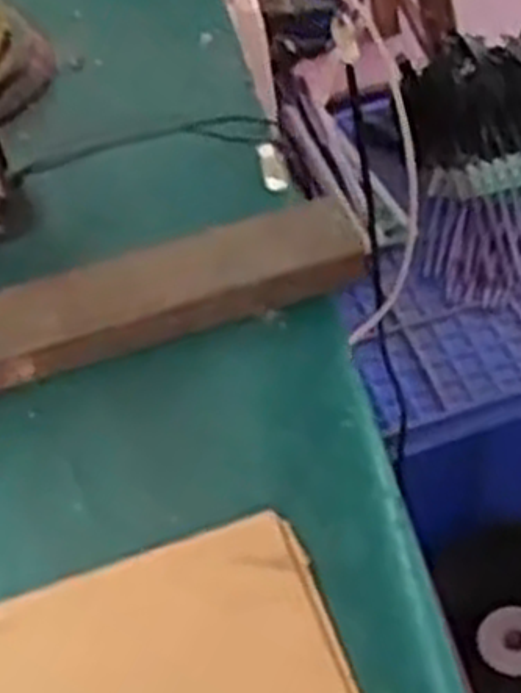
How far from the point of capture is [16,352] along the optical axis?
1.264 ft

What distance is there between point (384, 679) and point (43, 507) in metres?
0.115

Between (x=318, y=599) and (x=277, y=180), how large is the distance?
0.574ft

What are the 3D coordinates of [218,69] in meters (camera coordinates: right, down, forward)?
(-0.016, -0.110, 0.492)

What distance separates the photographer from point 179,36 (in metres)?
0.513

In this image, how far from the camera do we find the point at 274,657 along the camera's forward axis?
0.311m

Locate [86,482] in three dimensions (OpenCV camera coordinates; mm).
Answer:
(-51, 40, 366)

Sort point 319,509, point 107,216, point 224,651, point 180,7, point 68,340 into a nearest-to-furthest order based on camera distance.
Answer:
1. point 224,651
2. point 319,509
3. point 68,340
4. point 107,216
5. point 180,7

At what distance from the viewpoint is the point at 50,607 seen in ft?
1.079

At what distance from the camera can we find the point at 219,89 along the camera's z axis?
0.477m

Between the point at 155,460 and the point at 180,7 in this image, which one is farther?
the point at 180,7

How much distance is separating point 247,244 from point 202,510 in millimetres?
91

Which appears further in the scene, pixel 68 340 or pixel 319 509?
pixel 68 340

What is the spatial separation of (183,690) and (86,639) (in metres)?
0.030

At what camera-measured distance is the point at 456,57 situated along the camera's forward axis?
1.107 metres

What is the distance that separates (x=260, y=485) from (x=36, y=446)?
0.071m

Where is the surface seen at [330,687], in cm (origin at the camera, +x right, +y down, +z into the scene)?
(1.8, 8.5, 30.4)

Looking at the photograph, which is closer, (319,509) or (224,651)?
(224,651)

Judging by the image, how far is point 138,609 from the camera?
0.325 m

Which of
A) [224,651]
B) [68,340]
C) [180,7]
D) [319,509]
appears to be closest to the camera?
[224,651]

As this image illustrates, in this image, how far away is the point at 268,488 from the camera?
0.356 metres

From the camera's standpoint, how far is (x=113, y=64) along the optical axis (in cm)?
50.1

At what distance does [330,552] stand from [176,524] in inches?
1.80
